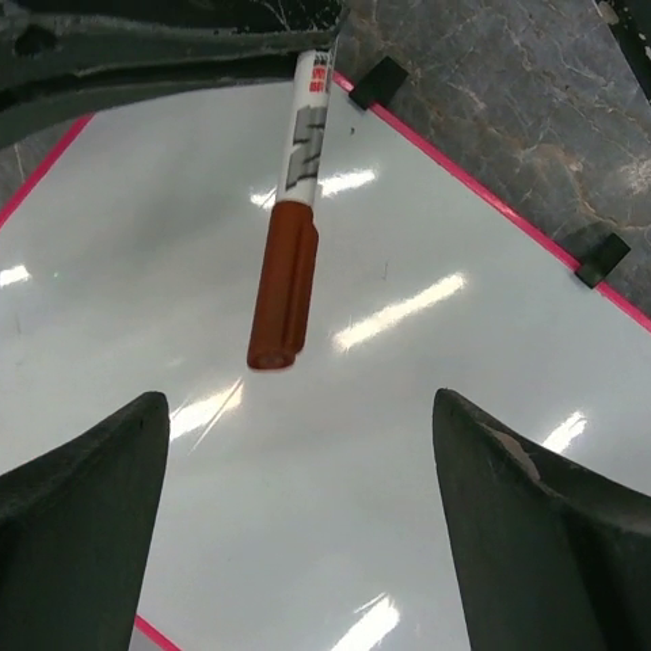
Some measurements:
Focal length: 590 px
Q1. Looking at this frame, how far are the fingertips from the reddish-brown marker cap seen at (290, 240), in inches?
A1. around 1.6 inches

